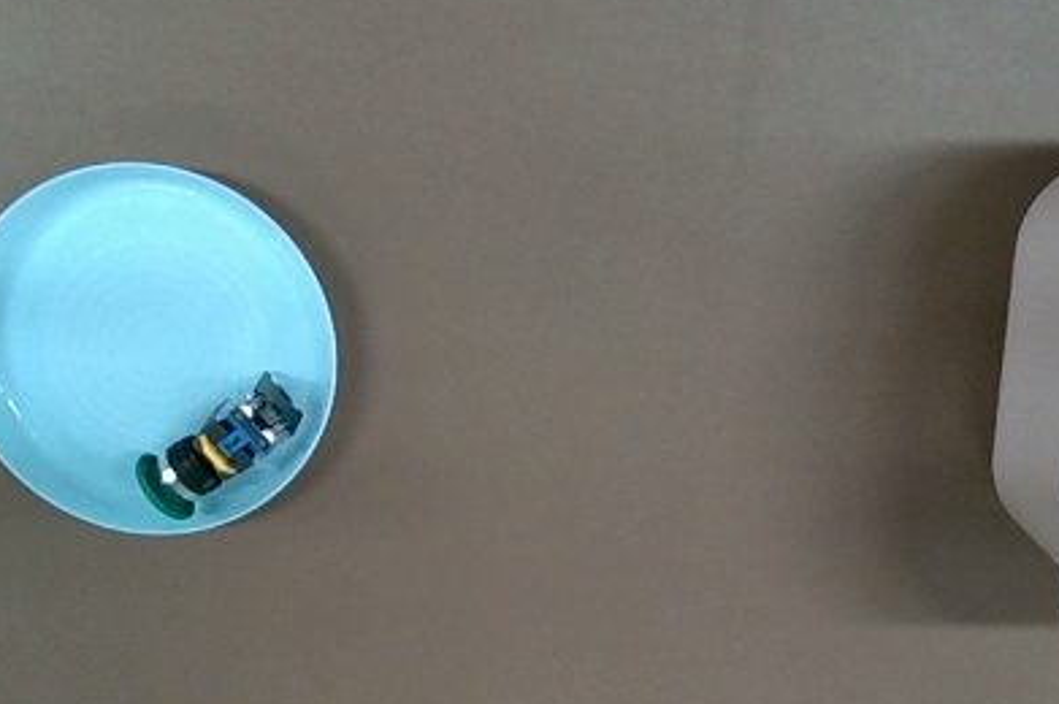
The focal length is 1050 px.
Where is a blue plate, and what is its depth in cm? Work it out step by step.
Position in the image: (125, 301)
Edge pixels: (144, 166), (144, 532)
Apparent span = 532 − 166 = 366 px
Actual span ≈ 18.2 cm
Distance from the camera = focal length × actual span ÷ apparent span = 1050 × 18.2 ÷ 366 = 52.2 cm
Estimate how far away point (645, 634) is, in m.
0.57
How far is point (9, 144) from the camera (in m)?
0.50
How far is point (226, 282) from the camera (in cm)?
51.7
